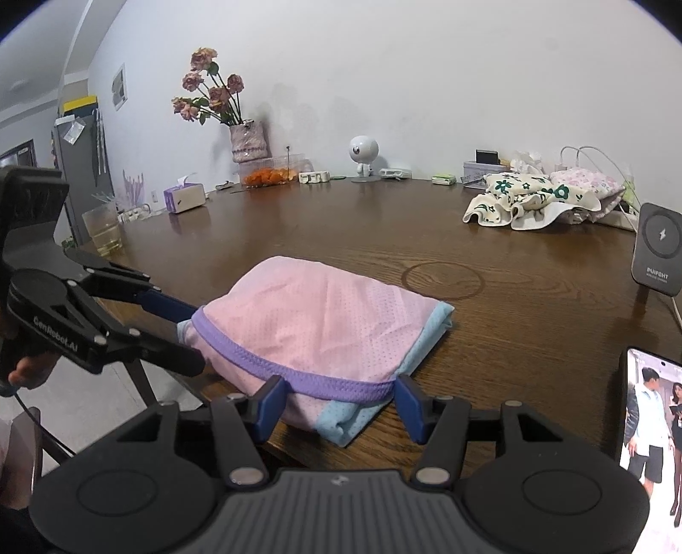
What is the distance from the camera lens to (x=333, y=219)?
1.647 ft

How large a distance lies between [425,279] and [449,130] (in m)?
0.641

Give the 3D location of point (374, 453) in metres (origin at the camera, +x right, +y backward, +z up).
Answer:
(0.015, -0.141, -0.069)

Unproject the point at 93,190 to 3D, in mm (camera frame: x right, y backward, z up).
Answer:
(-2451, -2254, 1173)

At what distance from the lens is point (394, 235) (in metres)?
0.405

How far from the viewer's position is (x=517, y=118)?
58.0 centimetres

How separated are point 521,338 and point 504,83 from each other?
2.346 ft

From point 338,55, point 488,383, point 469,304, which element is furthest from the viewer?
point 338,55

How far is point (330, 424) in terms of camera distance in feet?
0.473

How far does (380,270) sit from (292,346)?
0.162 metres

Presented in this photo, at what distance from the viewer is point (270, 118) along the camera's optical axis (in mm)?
1013

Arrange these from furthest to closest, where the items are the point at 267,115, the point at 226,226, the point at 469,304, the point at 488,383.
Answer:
1. the point at 267,115
2. the point at 226,226
3. the point at 469,304
4. the point at 488,383

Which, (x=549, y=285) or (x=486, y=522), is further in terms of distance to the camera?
(x=549, y=285)

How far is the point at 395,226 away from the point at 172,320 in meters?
0.323

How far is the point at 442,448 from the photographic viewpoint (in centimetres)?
6.6

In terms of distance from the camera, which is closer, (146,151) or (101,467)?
(101,467)

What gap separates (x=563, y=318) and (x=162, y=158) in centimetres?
215.6

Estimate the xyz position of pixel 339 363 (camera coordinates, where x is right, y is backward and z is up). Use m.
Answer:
(-0.002, -0.167, -0.028)

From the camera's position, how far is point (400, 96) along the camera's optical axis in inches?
28.65

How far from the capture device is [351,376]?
162 mm

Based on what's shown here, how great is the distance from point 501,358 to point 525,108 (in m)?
0.711

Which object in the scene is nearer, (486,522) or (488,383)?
(486,522)

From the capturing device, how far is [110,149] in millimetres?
2121
